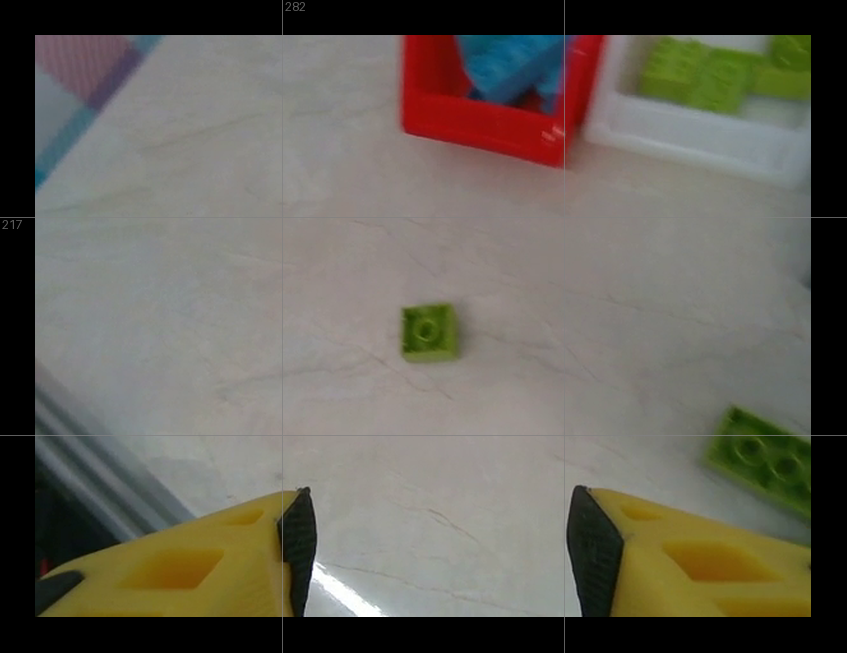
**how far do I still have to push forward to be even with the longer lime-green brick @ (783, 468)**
About 4.4 inches

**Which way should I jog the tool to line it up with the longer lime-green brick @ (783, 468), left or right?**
Right

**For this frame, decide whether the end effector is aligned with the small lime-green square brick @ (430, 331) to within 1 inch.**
No

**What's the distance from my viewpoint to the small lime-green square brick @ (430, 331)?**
About 12.0 inches

